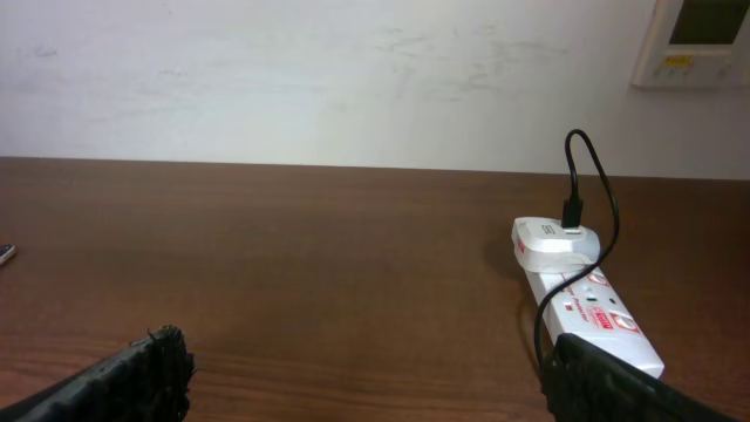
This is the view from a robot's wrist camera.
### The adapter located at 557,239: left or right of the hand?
right

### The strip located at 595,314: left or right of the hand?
right

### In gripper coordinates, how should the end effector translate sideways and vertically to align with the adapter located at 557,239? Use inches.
6.5 inches right, then 3.7 inches down

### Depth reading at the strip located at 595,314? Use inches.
11.9 inches

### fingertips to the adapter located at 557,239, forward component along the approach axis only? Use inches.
9.0 inches

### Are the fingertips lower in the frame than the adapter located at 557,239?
yes

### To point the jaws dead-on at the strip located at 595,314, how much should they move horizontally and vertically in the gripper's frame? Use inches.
7.1 inches right, then 5.2 inches down

